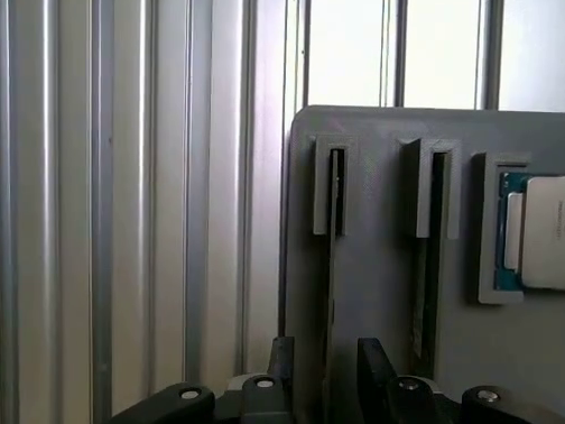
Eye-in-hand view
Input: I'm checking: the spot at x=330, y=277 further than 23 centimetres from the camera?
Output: no
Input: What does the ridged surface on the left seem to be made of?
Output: Shiny, silvery metal
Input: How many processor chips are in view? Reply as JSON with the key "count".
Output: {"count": 1}
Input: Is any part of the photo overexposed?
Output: Yes, the ridged surface at the upper right is washed out to white by bright light.
